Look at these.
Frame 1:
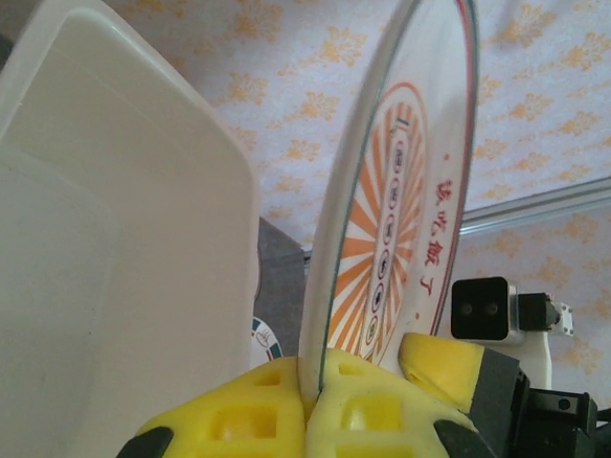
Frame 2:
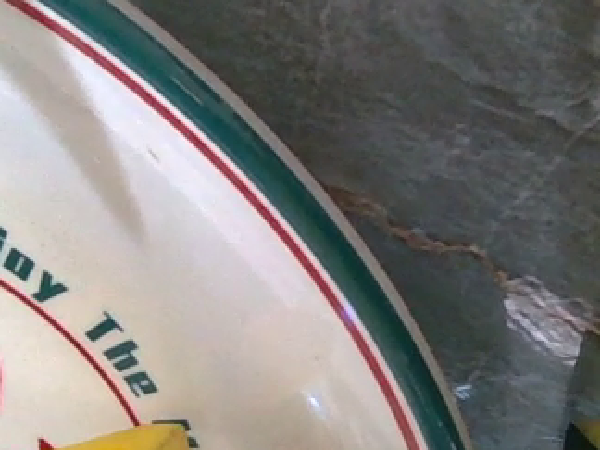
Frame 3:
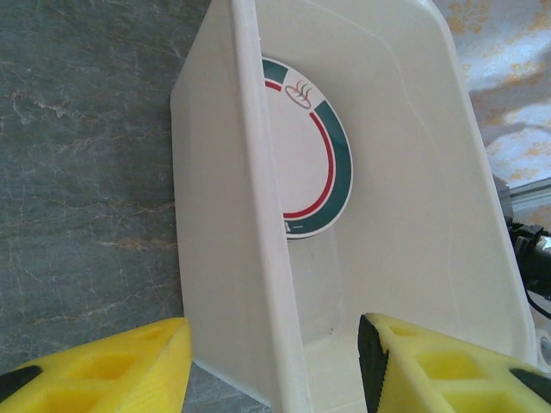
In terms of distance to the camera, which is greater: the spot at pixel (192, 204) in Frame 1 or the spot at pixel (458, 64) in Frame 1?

The spot at pixel (192, 204) in Frame 1.

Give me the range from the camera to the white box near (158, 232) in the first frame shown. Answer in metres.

0.370 m.

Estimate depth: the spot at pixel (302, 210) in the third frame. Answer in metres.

0.328 m.

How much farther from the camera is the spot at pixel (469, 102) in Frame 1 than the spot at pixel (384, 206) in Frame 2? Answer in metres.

0.092 m.

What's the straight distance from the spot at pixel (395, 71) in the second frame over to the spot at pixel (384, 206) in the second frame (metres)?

0.016 m.

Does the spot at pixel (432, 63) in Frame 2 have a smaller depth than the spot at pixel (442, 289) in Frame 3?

Yes.

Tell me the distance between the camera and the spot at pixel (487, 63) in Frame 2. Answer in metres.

0.073 m.

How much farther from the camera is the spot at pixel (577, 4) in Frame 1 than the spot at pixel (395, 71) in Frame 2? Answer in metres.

0.329 m.

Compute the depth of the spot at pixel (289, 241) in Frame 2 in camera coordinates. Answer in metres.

0.078 m.

